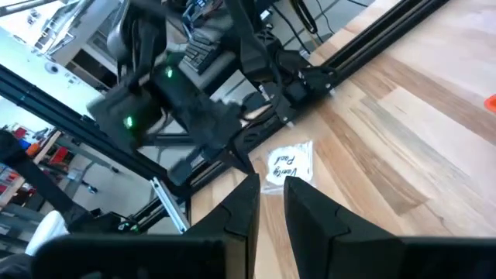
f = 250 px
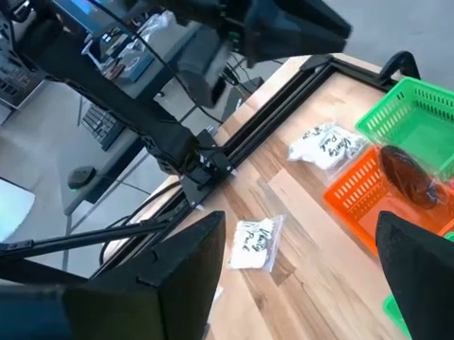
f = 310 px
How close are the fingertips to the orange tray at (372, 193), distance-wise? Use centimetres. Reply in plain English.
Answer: Straight-line range from the fingertips to the orange tray at (372, 193): 37.2 centimetres.
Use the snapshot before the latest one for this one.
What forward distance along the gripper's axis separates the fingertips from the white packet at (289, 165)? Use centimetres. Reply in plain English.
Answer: The forward distance from the fingertips along the gripper's pointing direction to the white packet at (289, 165) is 32.6 centimetres.
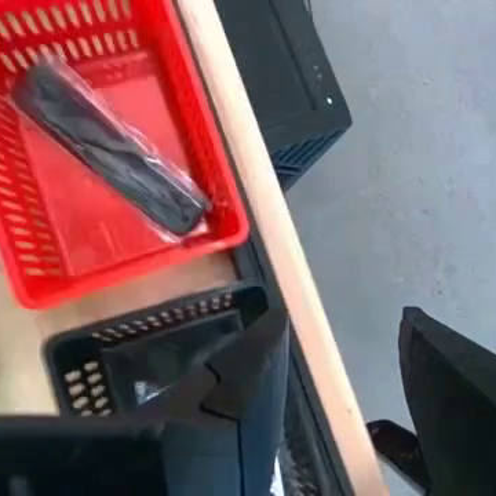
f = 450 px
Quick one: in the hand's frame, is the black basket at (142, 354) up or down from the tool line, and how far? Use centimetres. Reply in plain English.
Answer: According to the wrist camera, the black basket at (142, 354) sits relative to the claw's center line at 9.5 centimetres down.
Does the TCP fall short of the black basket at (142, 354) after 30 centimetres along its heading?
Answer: No.
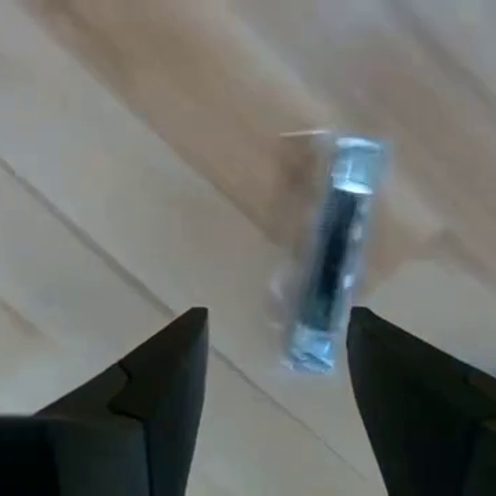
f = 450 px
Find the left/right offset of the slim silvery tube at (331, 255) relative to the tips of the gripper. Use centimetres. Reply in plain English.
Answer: The horizontal offset in the image from the tool tip to the slim silvery tube at (331, 255) is 2.1 centimetres to the right.
